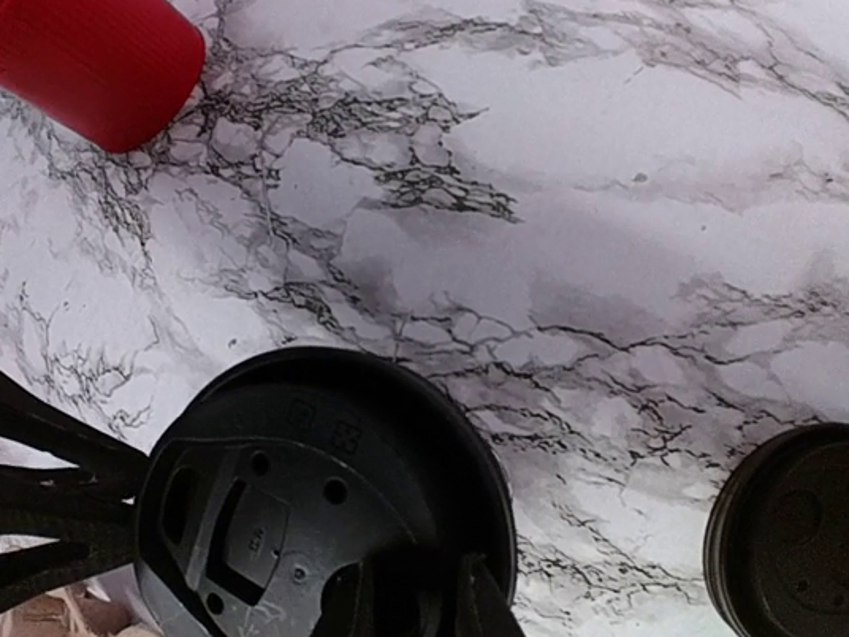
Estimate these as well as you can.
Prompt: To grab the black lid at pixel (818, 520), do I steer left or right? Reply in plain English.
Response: To center on the black lid at pixel (818, 520), the arm must translate right.

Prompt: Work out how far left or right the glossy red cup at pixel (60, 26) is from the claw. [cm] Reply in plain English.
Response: The arm's lateral step to align the jaws with the glossy red cup at pixel (60, 26) is 17.9 centimetres left.

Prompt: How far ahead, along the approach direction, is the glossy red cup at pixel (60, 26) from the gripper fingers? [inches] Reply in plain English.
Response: The approach depth from the fingertips to the glossy red cup at pixel (60, 26) is about 7.8 inches.

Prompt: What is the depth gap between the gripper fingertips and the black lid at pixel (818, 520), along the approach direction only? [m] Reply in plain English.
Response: The forward offset of the black lid at pixel (818, 520) from the gripper's fingertips along the gripper's axis is 0.032 metres.

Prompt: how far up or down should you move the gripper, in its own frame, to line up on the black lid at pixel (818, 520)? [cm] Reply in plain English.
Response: The up/down offset of the black lid at pixel (818, 520) from the tool axis, in the gripper's own frame, is 3.6 centimetres down.

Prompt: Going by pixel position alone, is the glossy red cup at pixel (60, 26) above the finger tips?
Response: Yes.

